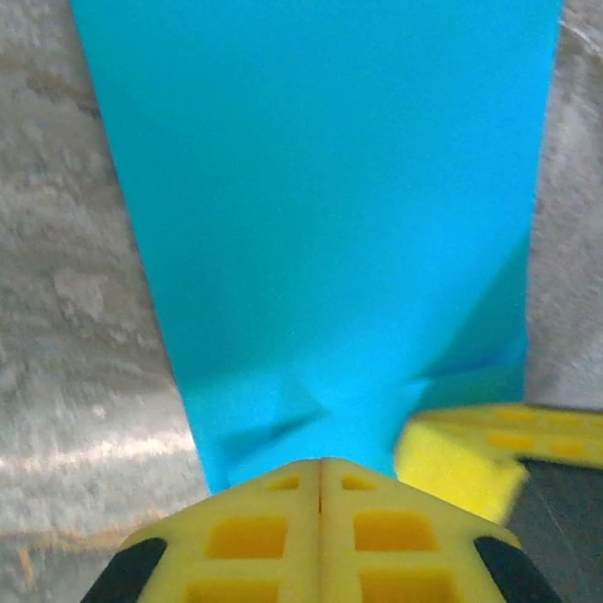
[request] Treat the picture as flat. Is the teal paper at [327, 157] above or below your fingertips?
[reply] Above.
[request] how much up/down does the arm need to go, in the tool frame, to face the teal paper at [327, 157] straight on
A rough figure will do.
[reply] 0.05 meters up.
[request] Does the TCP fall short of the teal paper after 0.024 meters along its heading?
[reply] Yep.
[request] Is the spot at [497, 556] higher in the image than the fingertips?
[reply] Nope.
